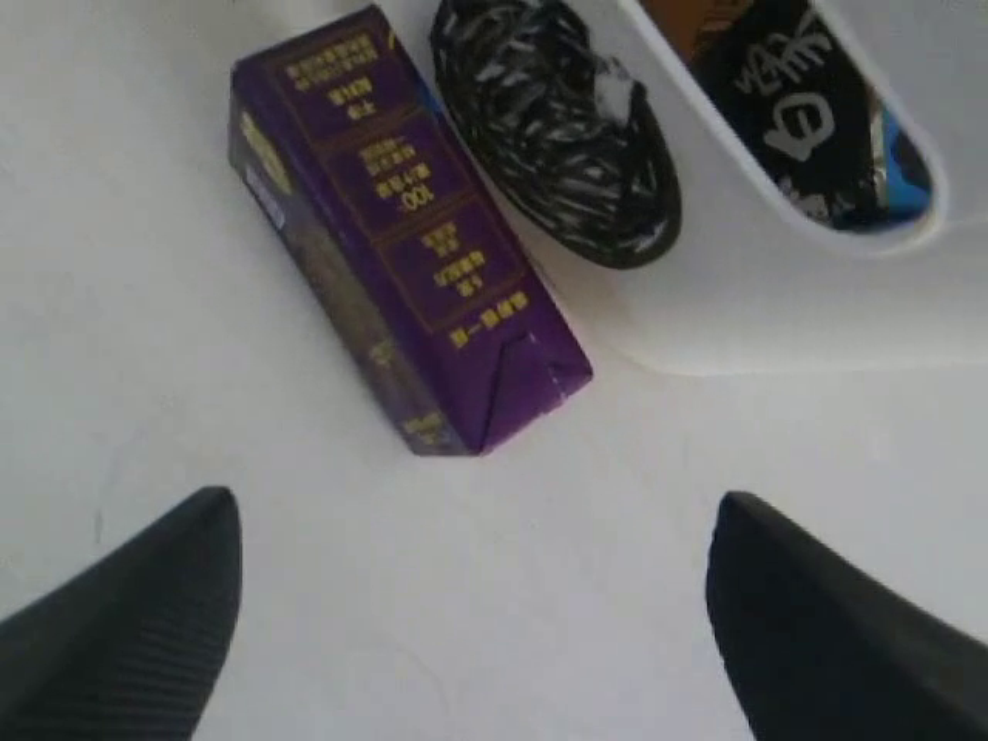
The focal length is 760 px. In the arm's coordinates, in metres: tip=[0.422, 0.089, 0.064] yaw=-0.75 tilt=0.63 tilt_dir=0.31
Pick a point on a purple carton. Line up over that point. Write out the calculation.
Purple carton: pixel (409, 233)
Going straight down, the gripper lands at: (385, 517)
Gap right in the picture ≈ -0.008 m (as if seen from straight overhead; perspective puts the point's pixel right of the landing spot)
Gap up in the picture ≈ 0.057 m
Picture right, in the arm's axes = (cos(yaw), sin(yaw)) = (cos(-0.75), sin(-0.75)) = (0.732, -0.682)
Picture up, in the arm's axes = (-sin(yaw), cos(yaw)) = (0.682, 0.732)
Move = gap right × picture right + gap up × picture up = -0.008 × (0.732, -0.682) + 0.057 × (0.682, 0.732) = (0.033, 0.047) m
New position = tip + move = (0.422, 0.089) + (0.033, 0.047) = (0.455, 0.136) m
Length of the move = √(0.033² + 0.047²) = 0.057 m
Lined up to begin with (within 0.02 m)? 0.057 ≥ 0.02, so no
